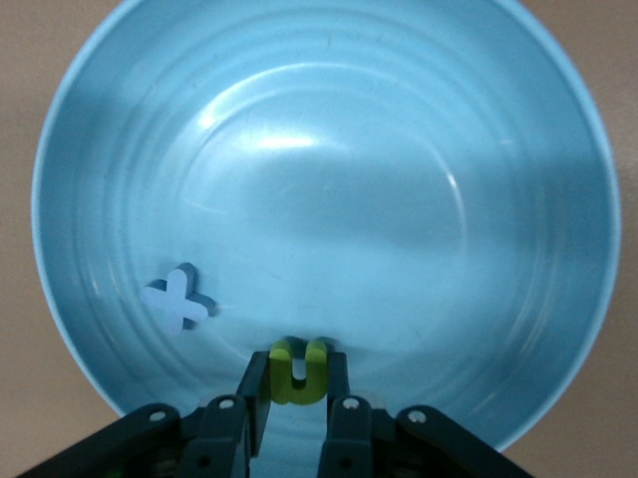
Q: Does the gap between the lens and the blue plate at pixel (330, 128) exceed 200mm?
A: No
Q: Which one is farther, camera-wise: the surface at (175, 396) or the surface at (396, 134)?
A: The surface at (175, 396)
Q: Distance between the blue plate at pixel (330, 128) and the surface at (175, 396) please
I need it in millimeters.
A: 130mm
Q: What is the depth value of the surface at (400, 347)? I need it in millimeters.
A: 159mm
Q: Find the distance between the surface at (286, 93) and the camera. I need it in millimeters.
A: 140mm
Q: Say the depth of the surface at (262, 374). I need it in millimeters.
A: 142mm
